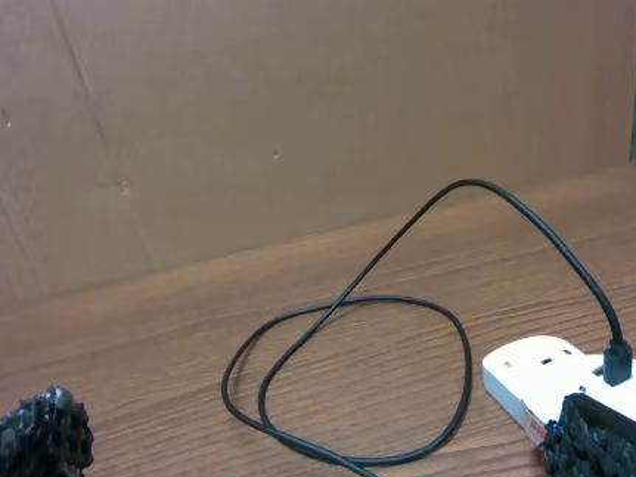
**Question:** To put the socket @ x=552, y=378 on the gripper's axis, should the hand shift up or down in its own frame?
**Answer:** You'd move down.

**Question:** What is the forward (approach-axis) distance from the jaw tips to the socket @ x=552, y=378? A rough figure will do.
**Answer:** About 17 cm, forward only.

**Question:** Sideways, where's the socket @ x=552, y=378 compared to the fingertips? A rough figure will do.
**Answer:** 14 cm right.

